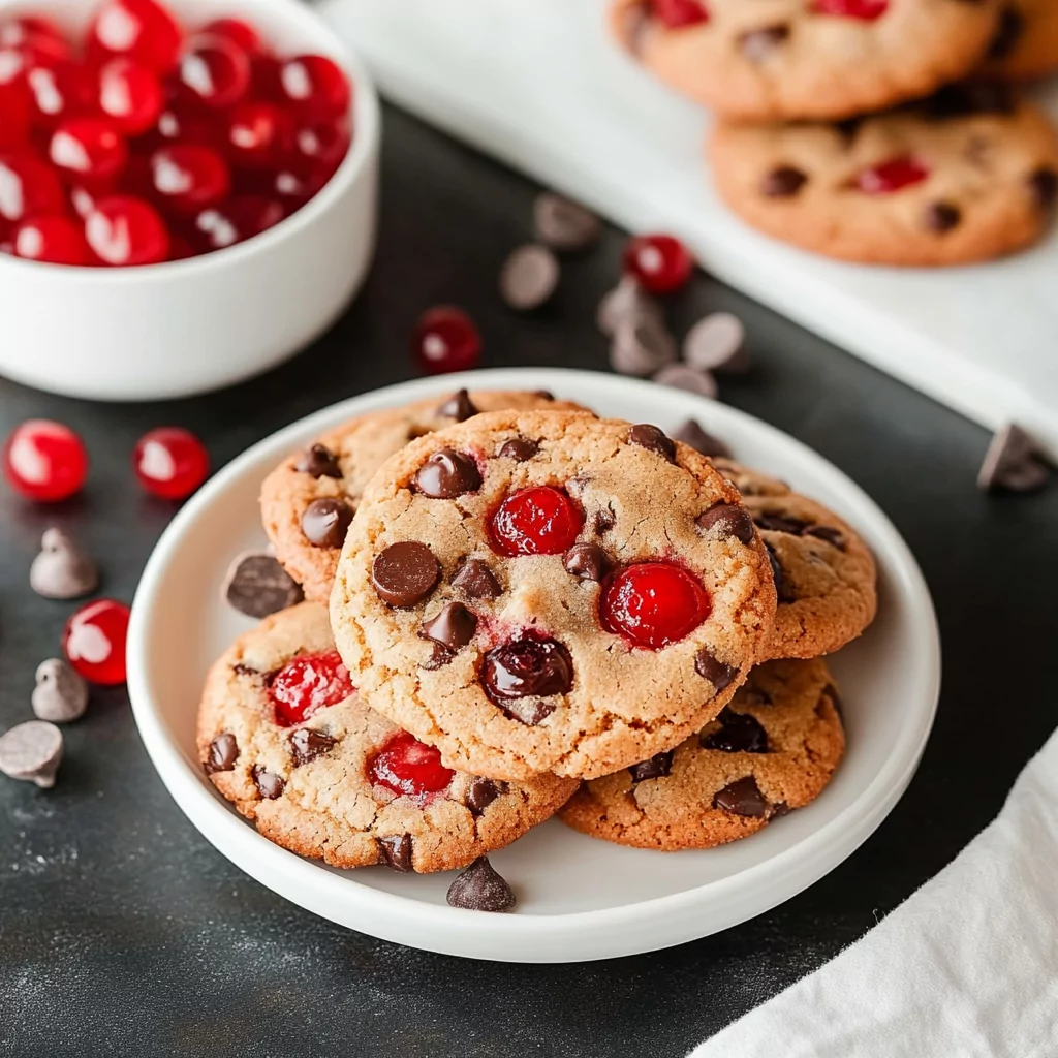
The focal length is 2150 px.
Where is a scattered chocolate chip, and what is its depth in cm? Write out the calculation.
Location: (259, 585)
Edges: (225, 577), (304, 597)
Size in the image = √((304 - 225)² + (597 - 577)²) = 81 px
Actual size ≈ 1.6 cm
Distance from the camera = focal length · actual size / size in the image = 2150 · 1.6 / 81 = 42.5 cm
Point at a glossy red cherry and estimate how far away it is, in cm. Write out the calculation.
Location: (653, 604)
Edges: (599, 608), (709, 601)
Size in the image = √((709 - 599)² + (608 - 601)²) = 110 px
Actual size ≈ 1.9 cm
Distance from the camera = focal length · actual size / size in the image = 2150 · 1.9 / 110 = 37.1 cm
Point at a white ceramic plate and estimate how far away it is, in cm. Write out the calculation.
Location: (547, 858)
Edges: (134, 687), (922, 750)
Size in the image = √((922 - 134)² + (750 - 687)²) = 791 px
Actual size ≈ 14.1 cm
Distance from the camera = focal length · actual size / size in the image = 2150 · 14.1 / 791 = 38.3 cm
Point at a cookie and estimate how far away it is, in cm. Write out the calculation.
Location: (550, 592)
Edges: (332, 599), (773, 589)
Size in the image = √((773 - 332)² + (599 - 589)²) = 441 px
Actual size ≈ 7.5 cm
Distance from the camera = focal length · actual size / size in the image = 2150 · 7.5 / 441 = 36.6 cm
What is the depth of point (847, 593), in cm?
39.2
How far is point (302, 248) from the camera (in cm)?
46.2
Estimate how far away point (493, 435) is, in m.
0.384
